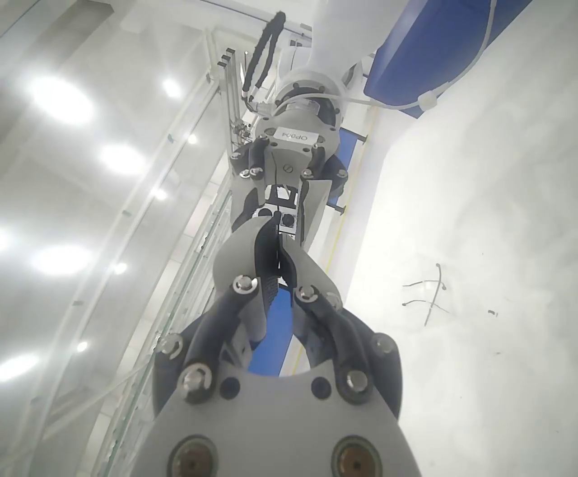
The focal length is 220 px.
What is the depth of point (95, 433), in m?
4.496
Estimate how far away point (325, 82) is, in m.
0.218
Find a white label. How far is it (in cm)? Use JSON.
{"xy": [283, 133], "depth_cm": 18.4}
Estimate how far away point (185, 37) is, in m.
4.371
